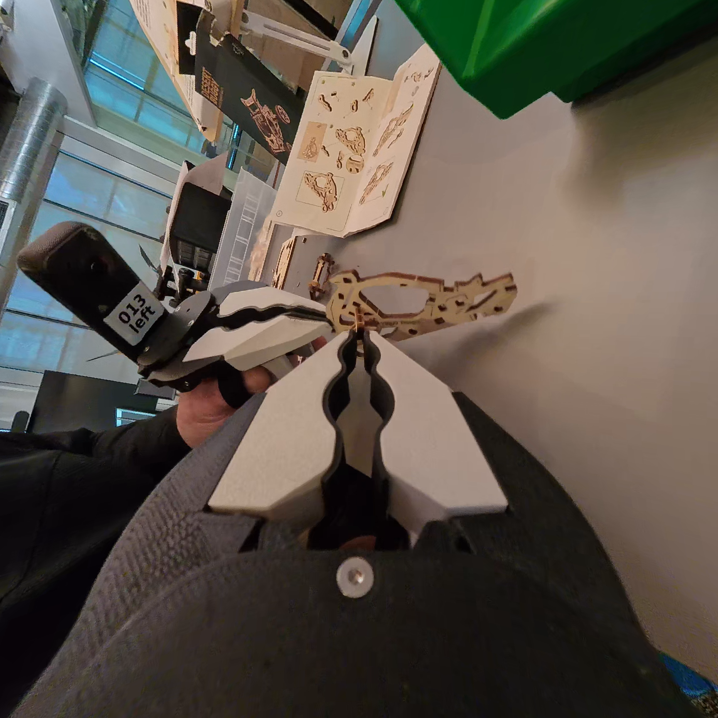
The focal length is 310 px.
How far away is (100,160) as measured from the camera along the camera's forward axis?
4.338 metres

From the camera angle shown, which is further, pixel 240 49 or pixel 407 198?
pixel 240 49

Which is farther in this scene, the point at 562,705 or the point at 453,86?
the point at 453,86

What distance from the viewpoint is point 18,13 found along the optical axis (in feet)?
9.371

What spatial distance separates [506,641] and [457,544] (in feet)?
0.053

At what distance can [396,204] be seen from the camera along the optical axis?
250 millimetres

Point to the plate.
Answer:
[426,302]

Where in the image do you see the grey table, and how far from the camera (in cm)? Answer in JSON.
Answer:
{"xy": [590, 232], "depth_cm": 11.6}

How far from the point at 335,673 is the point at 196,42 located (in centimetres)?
51.7

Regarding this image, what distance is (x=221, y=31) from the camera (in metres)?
0.343

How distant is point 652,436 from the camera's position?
0.087m

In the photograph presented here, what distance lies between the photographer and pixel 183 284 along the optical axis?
1.348 metres

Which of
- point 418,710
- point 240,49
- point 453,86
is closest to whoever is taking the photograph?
point 418,710

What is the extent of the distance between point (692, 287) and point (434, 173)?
172 millimetres

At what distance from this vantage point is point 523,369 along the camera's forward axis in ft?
0.410

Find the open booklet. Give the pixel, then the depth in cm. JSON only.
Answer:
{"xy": [350, 152], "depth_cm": 32.2}

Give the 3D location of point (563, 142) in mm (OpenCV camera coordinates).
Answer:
(88, -93, 134)

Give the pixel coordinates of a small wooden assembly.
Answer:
(320, 272)

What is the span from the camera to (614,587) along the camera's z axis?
5.2cm

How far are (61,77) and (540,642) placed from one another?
5.689 metres

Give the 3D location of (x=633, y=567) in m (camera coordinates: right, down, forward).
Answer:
(0.075, 0.057, 0.084)
